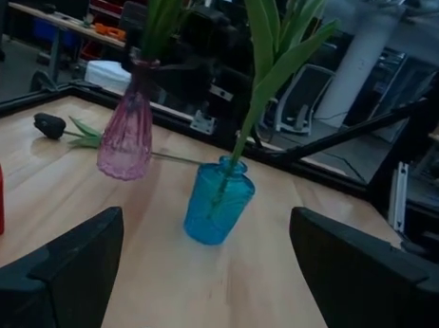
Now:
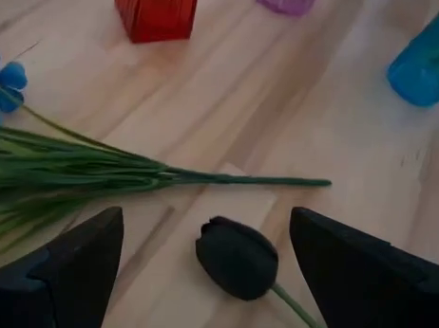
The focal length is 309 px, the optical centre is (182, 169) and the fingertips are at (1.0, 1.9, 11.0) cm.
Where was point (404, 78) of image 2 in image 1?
[194, 227]
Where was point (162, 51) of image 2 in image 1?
out of view
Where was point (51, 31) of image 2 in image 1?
out of view
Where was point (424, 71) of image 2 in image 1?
[206, 221]
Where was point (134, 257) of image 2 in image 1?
out of view
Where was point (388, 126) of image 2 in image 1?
[193, 267]
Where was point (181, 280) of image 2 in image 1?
out of view
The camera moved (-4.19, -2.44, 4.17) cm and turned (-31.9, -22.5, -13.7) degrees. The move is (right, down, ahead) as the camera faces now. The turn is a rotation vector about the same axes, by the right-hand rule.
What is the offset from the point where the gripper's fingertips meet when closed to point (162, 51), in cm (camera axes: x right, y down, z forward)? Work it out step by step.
Match in image 1: out of view, so can't triangulate
Estimated depth ≈ 24.2 cm
Right of the camera = (x - centre x) × depth / focal length = (162 - 182) × 24.2 / 309 = -1.6 cm
Down from the camera = (y - centre y) × depth / focal length = (51 - 169) × 24.2 / 309 = -9.2 cm
Offset = (right, down, depth) - fingertips = (-1.6, -9.2, 24.2) - (1.0, 1.9, 11.0) = (-2.6, -11.1, 13.2) cm
Between the fingers? no
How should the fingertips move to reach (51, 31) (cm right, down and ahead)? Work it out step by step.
Match in image 1: out of view, so can't triangulate
Estimated depth ≈ 22.8 cm
Right of the camera ≈ -9.8 cm
Down from the camera ≈ -10.3 cm
Offset = (right, down, depth) - fingertips = (-9.8, -10.3, 22.8) - (1.0, 1.9, 11.0) = (-10.8, -12.2, 11.8) cm
Between the fingers? no
